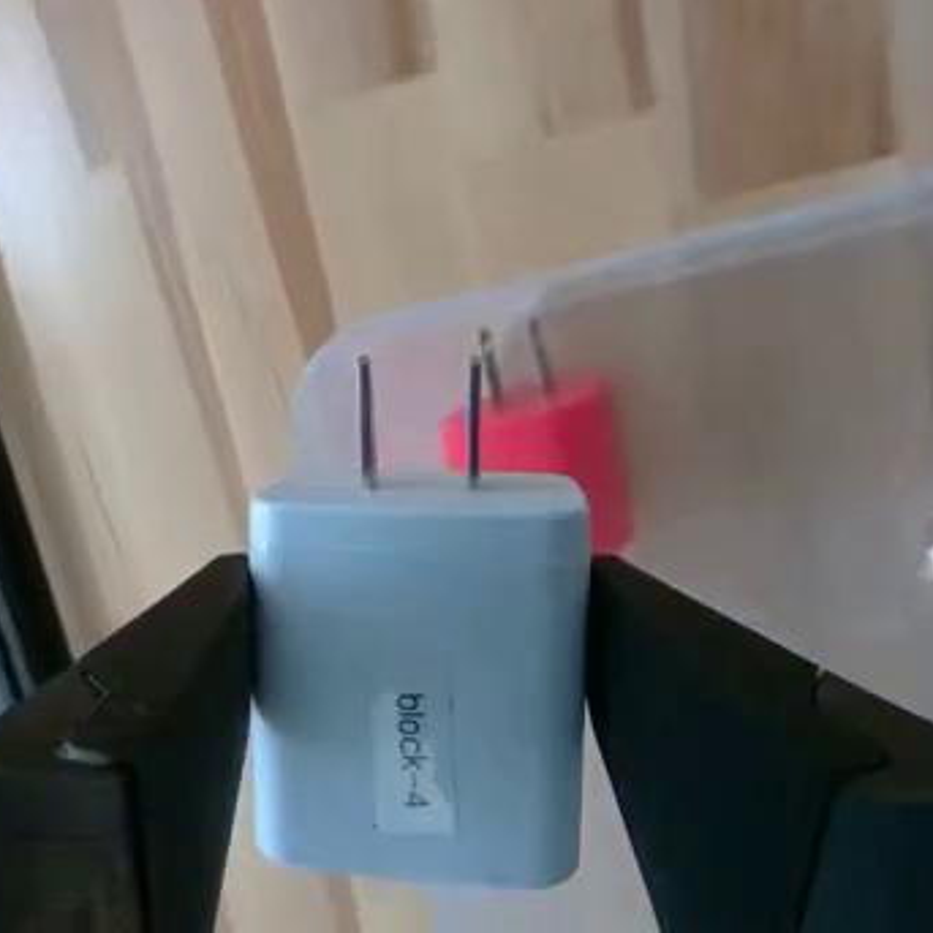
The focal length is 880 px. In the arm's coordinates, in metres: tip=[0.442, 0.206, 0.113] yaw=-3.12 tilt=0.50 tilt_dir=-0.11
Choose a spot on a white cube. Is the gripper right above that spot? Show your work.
White cube: pixel (422, 667)
Where the gripper would land: (438, 604)
Gap right in the image ~ 0.004 m
Gap up in the image ~ 0.000 m
Image right, in the arm's axes = (cos(yaw), sin(yaw)) = (cos(-3.12), sin(-3.12)) = (-1.000, -0.022)
Image up, in the arm's axes = (-sin(yaw), cos(yaw)) = (0.022, -1.000)
Move = gap right * image right + gap up * image up = 0.004 * (-1.000, -0.022) + 0.000 * (0.022, -1.000) = (-0.004, 0.000) m
New position = tip + move = (0.442, 0.206) + (-0.004, 0.000) = (0.438, 0.206) m
Distance to move = sqrt((-0.004)**2 + 0.000**2) = 0.004 m
Lined up (within 0.02 m)? 0.004 < 0.02, so yes
